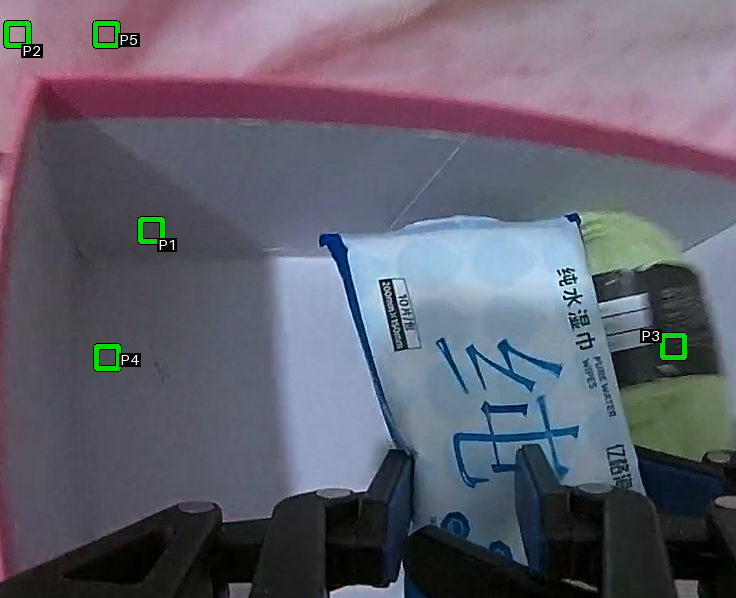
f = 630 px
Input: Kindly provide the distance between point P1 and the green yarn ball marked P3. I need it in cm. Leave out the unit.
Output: 18.4
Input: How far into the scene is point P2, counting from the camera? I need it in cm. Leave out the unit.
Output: 16.1
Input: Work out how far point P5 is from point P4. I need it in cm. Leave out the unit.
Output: 10.7
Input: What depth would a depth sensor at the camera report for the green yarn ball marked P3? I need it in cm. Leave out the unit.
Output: 19.6
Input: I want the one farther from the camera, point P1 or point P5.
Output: point P1
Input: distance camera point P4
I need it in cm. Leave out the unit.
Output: 20.8
